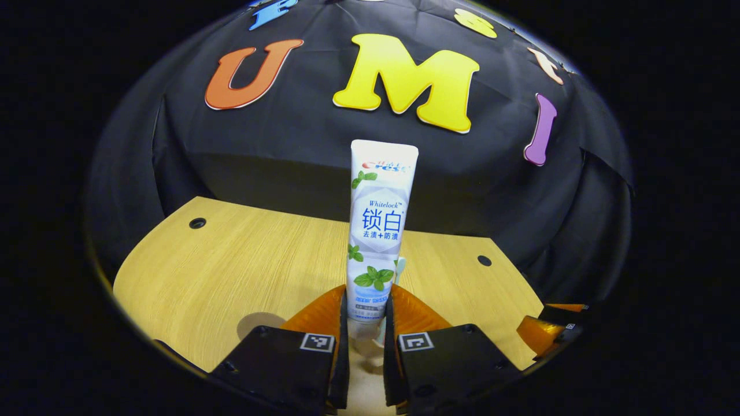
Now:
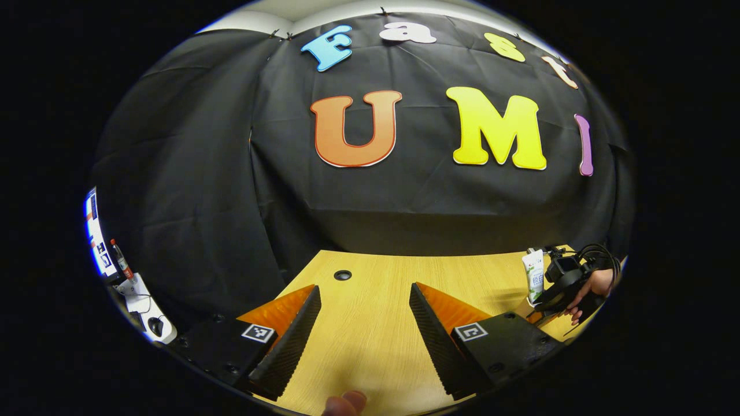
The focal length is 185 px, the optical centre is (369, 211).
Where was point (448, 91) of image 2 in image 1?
[356, 36]
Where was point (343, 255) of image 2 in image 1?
[211, 203]
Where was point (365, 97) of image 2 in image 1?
[268, 46]
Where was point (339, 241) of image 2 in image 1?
[211, 187]
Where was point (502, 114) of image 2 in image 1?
[417, 63]
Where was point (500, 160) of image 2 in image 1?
[398, 109]
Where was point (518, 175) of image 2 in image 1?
[423, 132]
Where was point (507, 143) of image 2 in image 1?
[413, 92]
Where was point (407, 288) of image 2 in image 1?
[248, 246]
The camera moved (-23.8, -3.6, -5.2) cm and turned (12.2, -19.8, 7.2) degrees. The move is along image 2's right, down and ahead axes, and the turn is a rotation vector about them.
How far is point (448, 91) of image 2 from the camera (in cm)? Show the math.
In image 1: (356, 36)
Lens distortion: too large to triangulate
Estimated depth ≈ 43.4 cm
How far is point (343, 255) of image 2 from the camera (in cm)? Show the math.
In image 1: (211, 203)
Lens distortion: too large to triangulate
Estimated depth ≈ 63.6 cm
